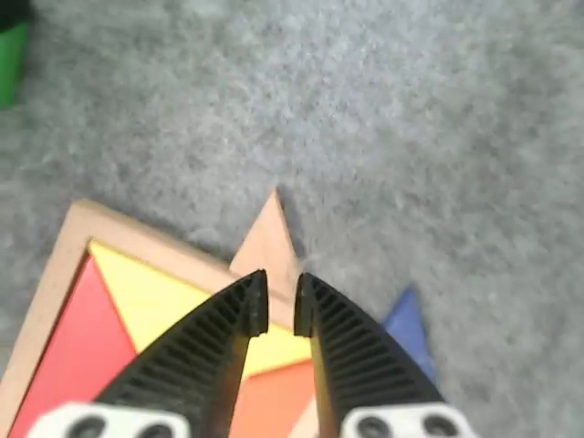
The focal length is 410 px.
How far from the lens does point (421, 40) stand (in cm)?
14.3

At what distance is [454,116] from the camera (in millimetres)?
149

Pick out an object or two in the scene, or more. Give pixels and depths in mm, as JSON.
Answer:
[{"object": "dark blue triangle", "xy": [405, 322], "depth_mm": 160}, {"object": "pale triangle", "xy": [269, 240], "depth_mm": 156}]

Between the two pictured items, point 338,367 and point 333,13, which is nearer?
point 338,367

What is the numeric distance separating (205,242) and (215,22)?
77 mm

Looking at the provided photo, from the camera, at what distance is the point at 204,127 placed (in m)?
0.147

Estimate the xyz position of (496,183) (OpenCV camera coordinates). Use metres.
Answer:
(0.078, -0.011, 0.156)

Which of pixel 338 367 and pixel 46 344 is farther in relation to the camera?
pixel 46 344

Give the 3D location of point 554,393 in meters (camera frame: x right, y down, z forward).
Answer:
(0.115, 0.078, 0.179)

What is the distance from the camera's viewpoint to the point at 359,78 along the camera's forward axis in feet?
0.476

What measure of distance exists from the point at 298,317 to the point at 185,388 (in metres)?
0.046

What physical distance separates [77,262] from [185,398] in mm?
93

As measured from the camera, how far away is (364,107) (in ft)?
0.484

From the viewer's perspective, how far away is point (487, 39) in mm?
143

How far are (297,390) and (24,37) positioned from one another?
0.517 feet

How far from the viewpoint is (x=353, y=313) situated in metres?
0.110

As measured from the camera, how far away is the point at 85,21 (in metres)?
0.137

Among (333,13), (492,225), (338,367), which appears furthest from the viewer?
(492,225)
